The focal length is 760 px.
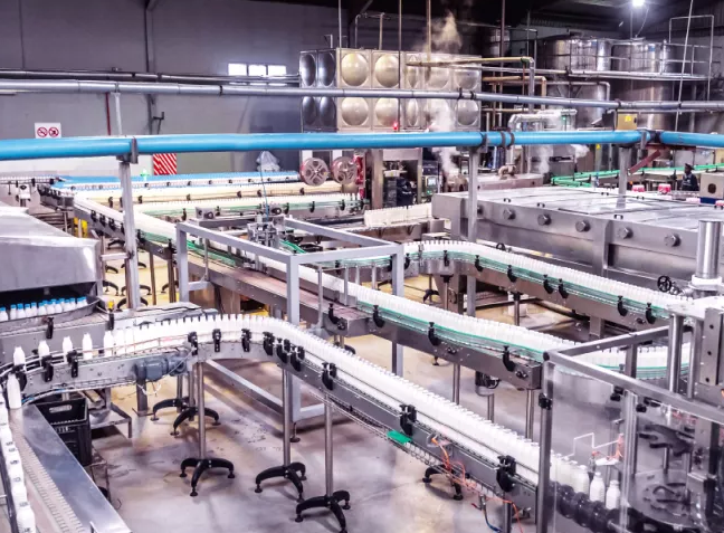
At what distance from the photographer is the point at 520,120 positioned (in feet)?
25.8

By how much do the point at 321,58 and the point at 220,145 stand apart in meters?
5.59

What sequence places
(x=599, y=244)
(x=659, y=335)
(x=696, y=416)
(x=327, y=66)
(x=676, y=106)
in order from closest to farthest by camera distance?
1. (x=696, y=416)
2. (x=659, y=335)
3. (x=599, y=244)
4. (x=676, y=106)
5. (x=327, y=66)

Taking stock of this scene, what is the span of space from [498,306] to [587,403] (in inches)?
214

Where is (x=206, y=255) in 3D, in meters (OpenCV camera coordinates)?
(-0.92, -0.07, 4.43)

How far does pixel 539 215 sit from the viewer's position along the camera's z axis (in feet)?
16.0

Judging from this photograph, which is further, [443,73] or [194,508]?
[443,73]

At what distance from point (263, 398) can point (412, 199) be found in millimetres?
3636

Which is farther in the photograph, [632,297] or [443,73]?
[443,73]

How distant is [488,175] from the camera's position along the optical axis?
7.40m

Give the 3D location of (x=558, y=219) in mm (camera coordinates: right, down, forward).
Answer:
(1220, -292, 4734)

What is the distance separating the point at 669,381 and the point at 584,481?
14.3 inches

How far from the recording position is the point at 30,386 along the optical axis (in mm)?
2758

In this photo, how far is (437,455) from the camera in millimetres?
2266

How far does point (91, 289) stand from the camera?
3.41m

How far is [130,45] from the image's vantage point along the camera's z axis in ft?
36.9

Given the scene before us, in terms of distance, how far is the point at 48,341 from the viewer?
9.94 feet

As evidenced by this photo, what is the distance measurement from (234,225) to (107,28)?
7.16 m

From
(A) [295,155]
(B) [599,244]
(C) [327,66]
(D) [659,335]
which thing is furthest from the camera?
(A) [295,155]

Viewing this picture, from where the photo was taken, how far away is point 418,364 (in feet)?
19.0

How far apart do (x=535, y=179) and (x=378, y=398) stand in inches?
193

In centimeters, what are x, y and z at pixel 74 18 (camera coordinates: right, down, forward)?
(-411, -354, 1073)

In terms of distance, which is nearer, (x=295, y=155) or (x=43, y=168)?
(x=43, y=168)
